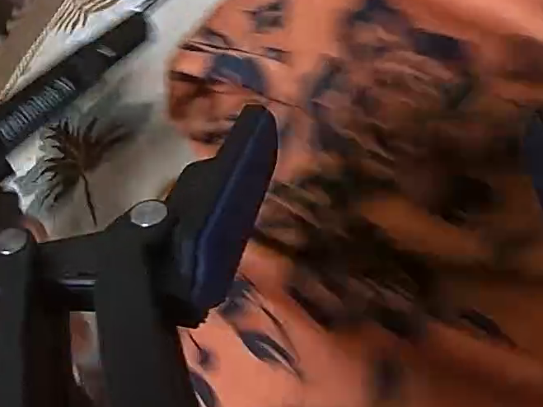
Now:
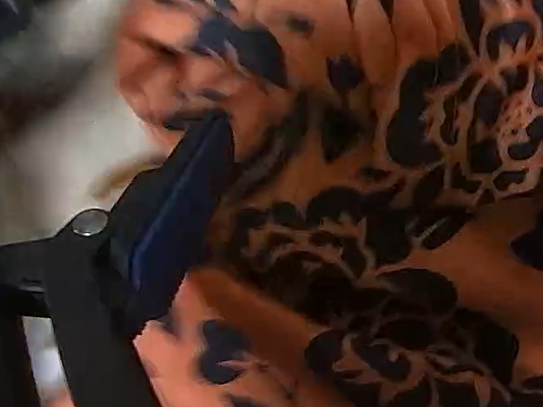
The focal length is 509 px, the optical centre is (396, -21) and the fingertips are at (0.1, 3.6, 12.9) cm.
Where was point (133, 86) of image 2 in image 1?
[179, 115]
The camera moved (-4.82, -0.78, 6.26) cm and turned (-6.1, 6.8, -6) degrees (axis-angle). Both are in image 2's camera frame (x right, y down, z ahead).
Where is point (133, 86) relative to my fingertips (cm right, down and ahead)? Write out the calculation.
Same point in image 1: (179, 115)
Lens distortion: large, but it mostly cancels out here
With the camera's turn undone = (179, 115) rotated by (6.1, -6.8, 6) degrees = (98, 38)
Shift in y = 38 - 86 = -48 px
Pixels from centre = 38 - (-21) = 59 px
Depth = (focal length * move down - pixels from centre * move ahead) / shift = (509 * (-0.78) - 59 * 6.26) / (-48) = (-397.02 - 369.34) / (-48) = -766.36 / (-48) = 16.0 cm
Right of the camera ≈ -9.3 cm
Down from the camera ≈ 3.8 cm
From the fingertips = (right, down, depth) - fingertips = (-9.3, 3.8, 16.0) - (0.1, 3.6, 12.9) = (-9.4, 0.2, 3.1) cm
Is that point where the fingertips would close? no
